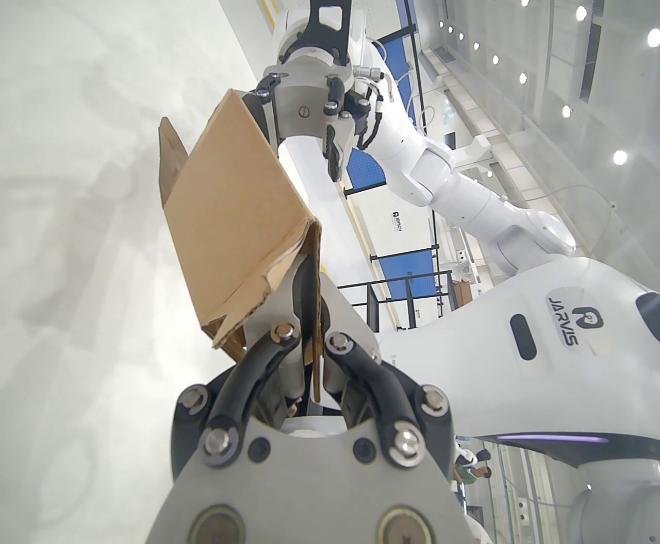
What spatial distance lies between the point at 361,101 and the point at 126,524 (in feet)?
1.287

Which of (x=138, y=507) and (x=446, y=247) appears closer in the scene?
(x=138, y=507)

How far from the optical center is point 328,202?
9.206 feet

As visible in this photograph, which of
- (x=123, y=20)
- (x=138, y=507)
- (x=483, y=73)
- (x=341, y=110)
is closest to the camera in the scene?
(x=341, y=110)

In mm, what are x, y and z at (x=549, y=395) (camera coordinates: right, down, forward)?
(300, 153, 294)

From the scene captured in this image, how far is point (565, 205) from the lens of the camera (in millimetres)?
3749

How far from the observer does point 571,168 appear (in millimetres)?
3528

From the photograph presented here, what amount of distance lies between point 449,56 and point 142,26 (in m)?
7.482

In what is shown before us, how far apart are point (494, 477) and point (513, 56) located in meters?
7.211

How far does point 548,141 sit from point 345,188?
11.864ft

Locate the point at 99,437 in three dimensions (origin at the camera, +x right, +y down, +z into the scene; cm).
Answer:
(-17.9, 13.3, 18.9)

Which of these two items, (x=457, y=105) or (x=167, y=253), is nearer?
(x=167, y=253)

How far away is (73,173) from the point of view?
202 millimetres

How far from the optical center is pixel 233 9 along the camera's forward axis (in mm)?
1581

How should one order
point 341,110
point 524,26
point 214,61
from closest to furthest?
point 341,110 < point 214,61 < point 524,26

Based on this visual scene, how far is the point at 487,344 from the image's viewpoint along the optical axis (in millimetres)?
376

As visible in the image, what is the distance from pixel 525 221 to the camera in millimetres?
474

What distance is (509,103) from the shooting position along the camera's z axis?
169.89 inches

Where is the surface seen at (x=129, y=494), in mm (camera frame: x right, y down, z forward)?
(-164, 194, 198)

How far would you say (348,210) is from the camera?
3.529 m

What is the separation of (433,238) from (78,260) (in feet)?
13.037

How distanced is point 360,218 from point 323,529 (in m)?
3.825

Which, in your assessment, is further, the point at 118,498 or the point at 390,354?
the point at 390,354
